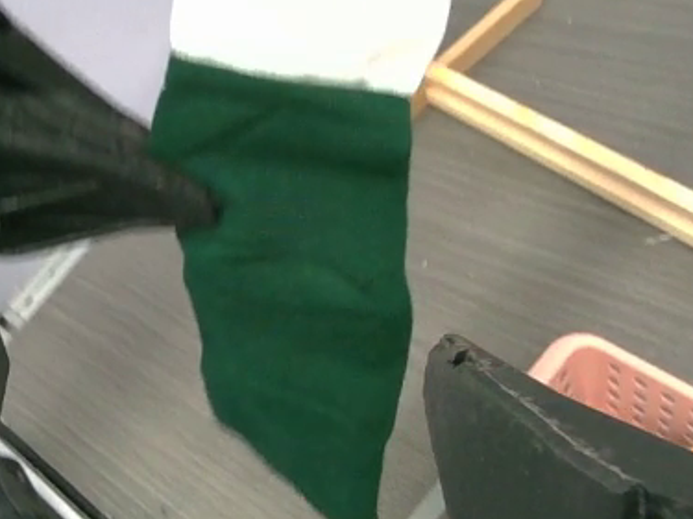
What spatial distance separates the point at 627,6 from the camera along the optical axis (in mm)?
695

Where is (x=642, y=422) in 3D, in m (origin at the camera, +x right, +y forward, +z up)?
(0.163, 0.479, -0.091)

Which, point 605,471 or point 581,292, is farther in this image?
point 581,292

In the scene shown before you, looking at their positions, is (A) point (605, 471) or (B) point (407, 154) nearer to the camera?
(A) point (605, 471)

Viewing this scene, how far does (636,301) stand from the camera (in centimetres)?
55.0

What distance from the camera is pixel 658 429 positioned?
0.472 metres

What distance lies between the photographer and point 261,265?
252 millimetres

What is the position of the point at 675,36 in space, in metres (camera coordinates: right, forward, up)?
(0.252, 0.665, 0.174)

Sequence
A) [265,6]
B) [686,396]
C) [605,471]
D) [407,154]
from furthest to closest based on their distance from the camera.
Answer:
[686,396] → [407,154] → [265,6] → [605,471]

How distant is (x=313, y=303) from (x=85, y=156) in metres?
0.084

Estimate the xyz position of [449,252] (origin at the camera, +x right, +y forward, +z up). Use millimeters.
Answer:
(73, 610, 6)

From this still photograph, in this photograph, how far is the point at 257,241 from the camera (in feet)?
0.818

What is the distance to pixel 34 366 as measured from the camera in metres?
0.659

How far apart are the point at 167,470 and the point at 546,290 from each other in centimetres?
29.5

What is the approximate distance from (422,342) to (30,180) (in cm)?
38.6

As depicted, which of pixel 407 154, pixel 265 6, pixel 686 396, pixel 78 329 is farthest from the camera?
pixel 78 329

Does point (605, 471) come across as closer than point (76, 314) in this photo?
Yes

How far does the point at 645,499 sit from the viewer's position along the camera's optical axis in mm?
78

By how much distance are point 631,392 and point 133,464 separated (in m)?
0.342

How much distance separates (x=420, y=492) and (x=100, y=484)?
237 millimetres

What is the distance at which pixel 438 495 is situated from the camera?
1.407ft

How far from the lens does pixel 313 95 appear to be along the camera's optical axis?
223 mm

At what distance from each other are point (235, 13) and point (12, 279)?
0.614 metres
